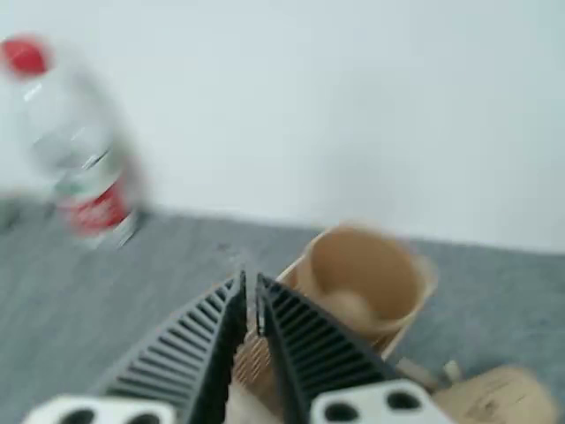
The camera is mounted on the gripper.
From the camera's point of view, how much farther is the surface at [367, 170] than the surface at [192, 19]? Report lengths in centimetres. Number only.
8.9

I'd like the distance from the camera to the surface at [318, 209]. Report lengths in centimetres. Number only.
43.9

How much deeper does the surface at [542, 249] sit in the image than the surface at [507, 119]? Report lengths in centimetres. Number only.
12.8

